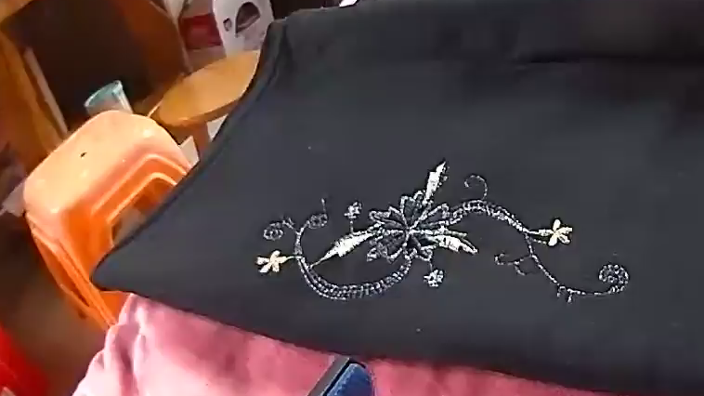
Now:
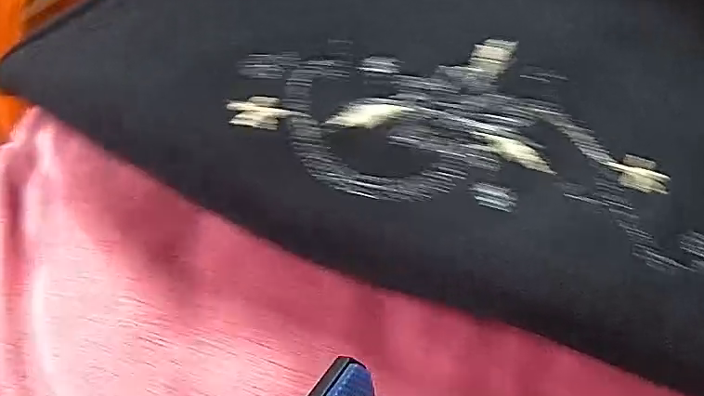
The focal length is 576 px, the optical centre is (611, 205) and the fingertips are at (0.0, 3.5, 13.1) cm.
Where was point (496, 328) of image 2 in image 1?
[450, 372]
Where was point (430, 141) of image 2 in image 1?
[393, 253]
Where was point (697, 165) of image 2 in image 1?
[609, 211]
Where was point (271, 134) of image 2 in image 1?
[287, 273]
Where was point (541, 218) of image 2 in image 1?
[475, 286]
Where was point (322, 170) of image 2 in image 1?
[323, 289]
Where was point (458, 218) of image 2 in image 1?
[416, 301]
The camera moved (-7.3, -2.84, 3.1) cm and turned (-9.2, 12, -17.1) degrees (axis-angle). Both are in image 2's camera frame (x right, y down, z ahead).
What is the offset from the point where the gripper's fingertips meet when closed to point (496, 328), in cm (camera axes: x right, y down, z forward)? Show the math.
Match in image 1: (450, 372)
Lens distortion: small
With the camera's turn undone = (450, 372) rotated by (9.2, -12, 17.1) degrees = (285, 211)
Parallax in x = 285 - 496 = -211 px
Pixels from centre = 285 - 611 = -326 px
Depth = (focal length * move right - pixels from centre * move ahead) / parallax = (576 * (-7.3) - (-326) * 3.1) / (-211) = (-4204.8 - (-1010.6)) / (-211) = -3194.2 / (-211) = 15.1 cm
Right of the camera = (x - centre x) * depth / focal length = (496 - 611) * 15.1 / 576 = -3.0 cm
Down from the camera = (y - centre y) * depth / focal length = (328 - 205) * 15.1 / 576 = 3.2 cm
Offset = (right, down, depth) - fingertips = (-3.0, 3.2, 15.1) - (0.0, 3.5, 13.1) = (-3.0, -0.3, 2.0) cm
Would the fingertips close on that exact spot? no
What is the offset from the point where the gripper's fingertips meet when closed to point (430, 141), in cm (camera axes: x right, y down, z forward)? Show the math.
Match in image 1: (393, 253)
Lens distortion: small
With the camera's turn undone = (393, 253) rotated by (9.2, -12, 17.1) degrees = (249, 68)
Parallax in x = 249 - 430 = -181 px
Pixels from centre = 249 - 611 = -362 px
Depth = (focal length * move right - pixels from centre * move ahead) / parallax = (576 * (-7.3) - (-362) * 3.1) / (-181) = (-4204.8 - (-1122.2)) / (-181) = -3082.6 / (-181) = 17.0 cm
Right of the camera ~ -5.6 cm
Down from the camera ~ -2.0 cm
Offset = (right, down, depth) - fingertips = (-5.6, -2.0, 17.0) - (0.0, 3.5, 13.1) = (-5.6, -5.5, 3.9) cm
Would the fingertips close on that exact spot? no
